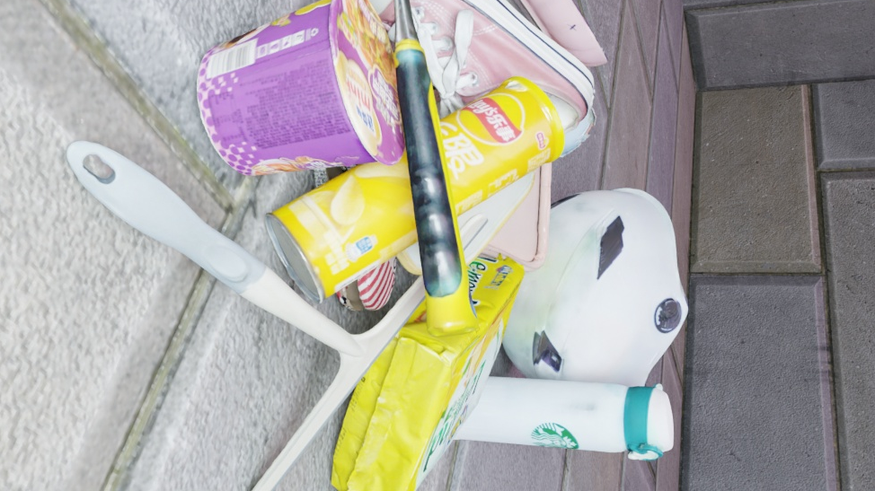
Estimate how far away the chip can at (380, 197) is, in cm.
58.1
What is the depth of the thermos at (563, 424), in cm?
81.6
